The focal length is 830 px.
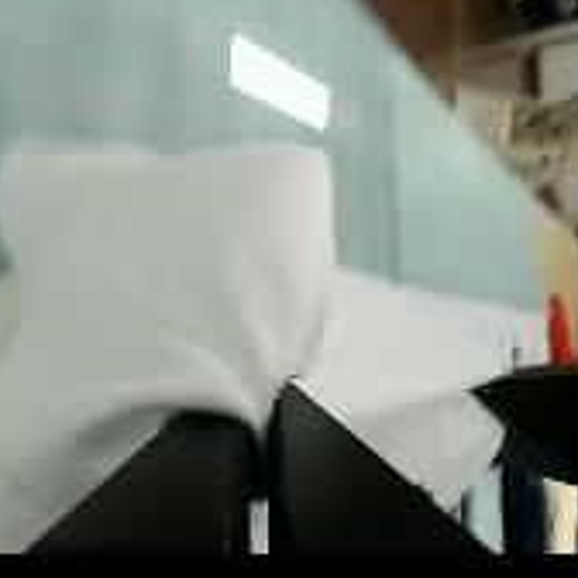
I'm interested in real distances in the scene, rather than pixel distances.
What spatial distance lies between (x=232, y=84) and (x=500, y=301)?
2.727 feet

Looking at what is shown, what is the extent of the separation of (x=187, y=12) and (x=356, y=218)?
31.3 centimetres

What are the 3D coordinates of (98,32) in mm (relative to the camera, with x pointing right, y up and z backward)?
(-108, 145, -463)

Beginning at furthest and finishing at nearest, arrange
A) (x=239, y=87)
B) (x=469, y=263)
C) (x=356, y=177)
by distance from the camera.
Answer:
(x=469, y=263) > (x=356, y=177) > (x=239, y=87)

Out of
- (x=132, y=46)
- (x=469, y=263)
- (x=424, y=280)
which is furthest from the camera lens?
(x=469, y=263)

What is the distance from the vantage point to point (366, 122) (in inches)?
34.03

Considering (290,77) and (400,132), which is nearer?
(290,77)

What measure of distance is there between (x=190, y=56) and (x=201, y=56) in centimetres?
1.4

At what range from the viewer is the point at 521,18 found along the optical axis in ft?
13.353

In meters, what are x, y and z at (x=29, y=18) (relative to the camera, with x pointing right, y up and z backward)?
(-0.131, 0.136, -0.412)

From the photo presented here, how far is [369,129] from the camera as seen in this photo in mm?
871

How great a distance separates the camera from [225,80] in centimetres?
60.2

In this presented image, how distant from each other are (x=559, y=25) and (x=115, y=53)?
3.990m

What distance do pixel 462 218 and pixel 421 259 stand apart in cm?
21.7

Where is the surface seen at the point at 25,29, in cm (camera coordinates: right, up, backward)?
(-13.2, 13.1, -41.0)

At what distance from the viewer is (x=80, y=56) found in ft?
1.479

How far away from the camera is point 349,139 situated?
81.8 centimetres

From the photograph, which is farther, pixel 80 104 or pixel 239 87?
pixel 239 87

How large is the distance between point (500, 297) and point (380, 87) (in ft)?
1.758

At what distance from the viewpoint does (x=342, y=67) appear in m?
0.820

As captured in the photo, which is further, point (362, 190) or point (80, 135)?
point (362, 190)

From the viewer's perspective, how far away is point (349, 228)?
79.7 centimetres

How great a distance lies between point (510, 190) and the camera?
147.4 cm
